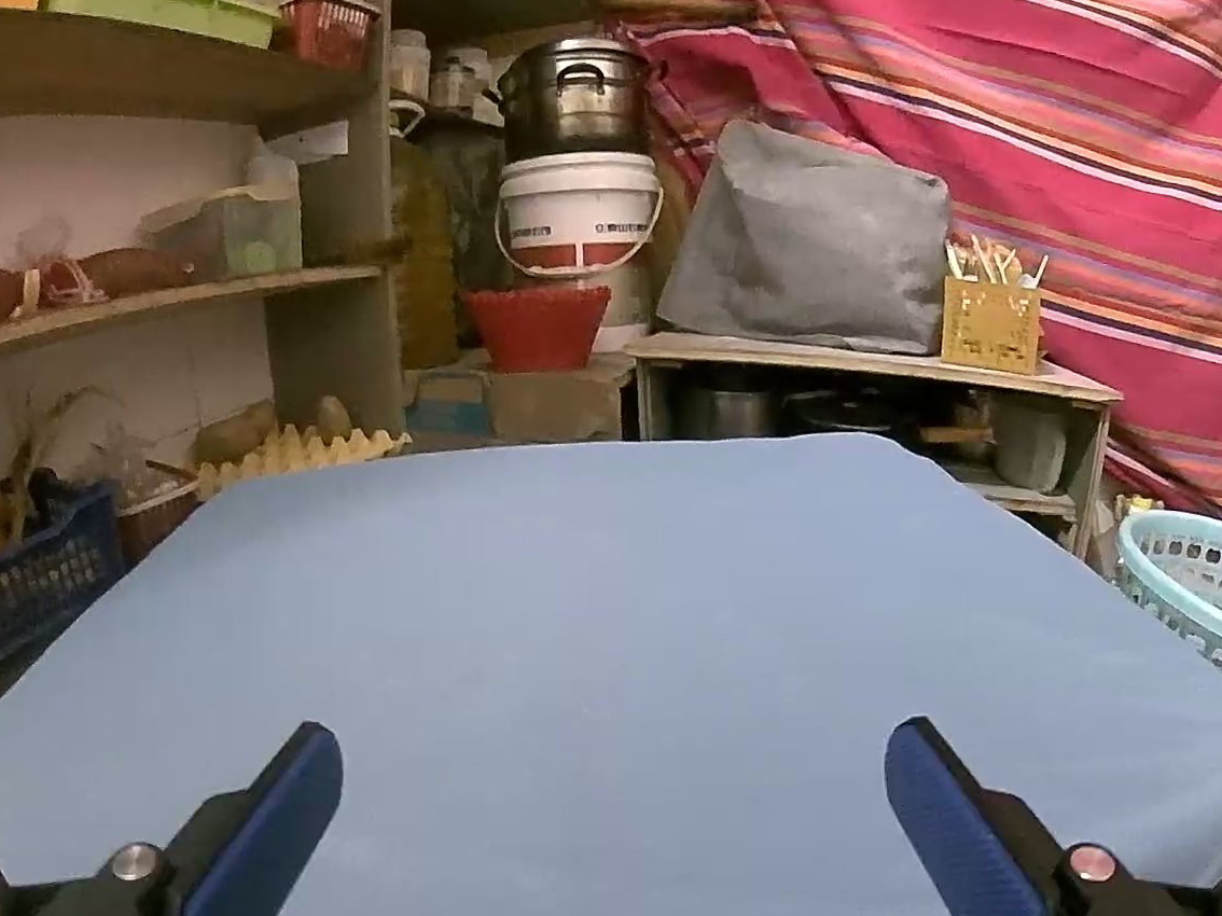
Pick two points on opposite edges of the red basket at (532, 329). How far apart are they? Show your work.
True size ≈ 18.1 cm
Edges: (480, 331), (597, 327)
Size in the image = sqrt((597 - 480)^2 + (331 - 327)^2) = 117 px
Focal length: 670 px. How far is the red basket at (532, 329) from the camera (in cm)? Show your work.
Distance = focal length * true size / size in the image = 670 * 18.1 / 117 = 103.6 cm
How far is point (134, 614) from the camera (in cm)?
37.7
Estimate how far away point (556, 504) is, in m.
0.533
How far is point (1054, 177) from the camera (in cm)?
95.0
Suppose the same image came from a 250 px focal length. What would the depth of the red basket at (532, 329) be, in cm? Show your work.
Distance = focal length * true size / size in the image = 250 * 18.1 / 117 = 38.7 cm
